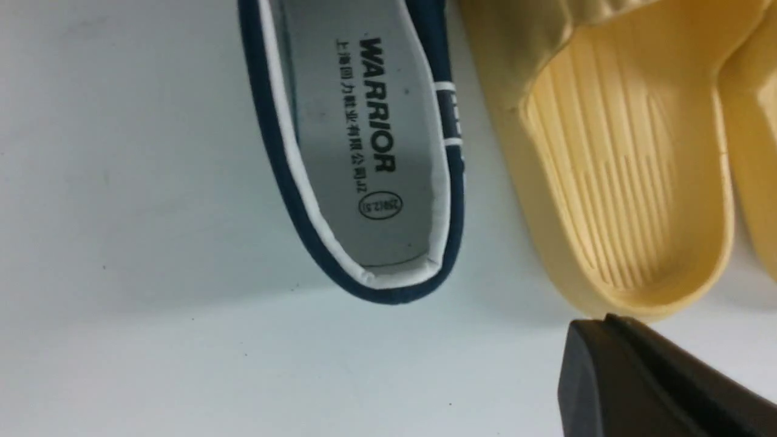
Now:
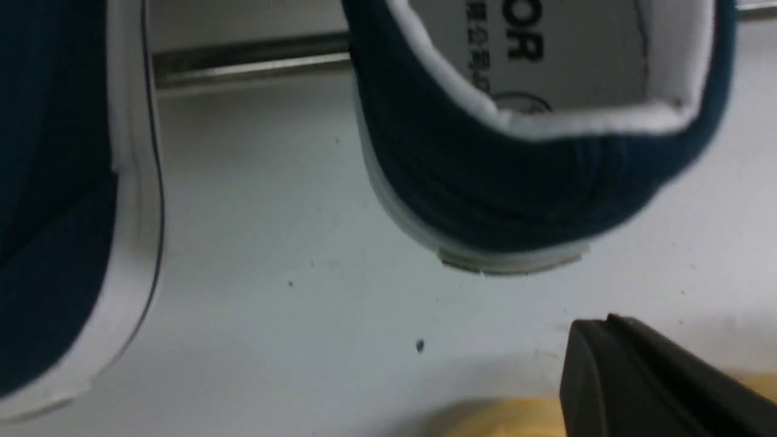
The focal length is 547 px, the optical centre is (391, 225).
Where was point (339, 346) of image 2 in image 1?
out of view
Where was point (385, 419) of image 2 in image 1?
out of view
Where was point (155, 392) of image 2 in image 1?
out of view
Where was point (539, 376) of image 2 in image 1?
out of view
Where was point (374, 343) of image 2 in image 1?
out of view
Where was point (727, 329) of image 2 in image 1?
out of view
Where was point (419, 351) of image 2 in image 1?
out of view
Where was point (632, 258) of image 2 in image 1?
out of view
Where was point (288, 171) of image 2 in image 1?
out of view
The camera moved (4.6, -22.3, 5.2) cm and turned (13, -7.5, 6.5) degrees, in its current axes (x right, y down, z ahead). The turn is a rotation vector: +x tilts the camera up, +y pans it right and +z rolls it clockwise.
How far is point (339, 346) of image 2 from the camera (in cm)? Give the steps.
Same point in image 1: out of view, so can't triangulate
Estimated depth ≈ 21.0 cm
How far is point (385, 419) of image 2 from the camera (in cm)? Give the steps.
Same point in image 1: out of view, so can't triangulate
Estimated depth ≈ 20.6 cm
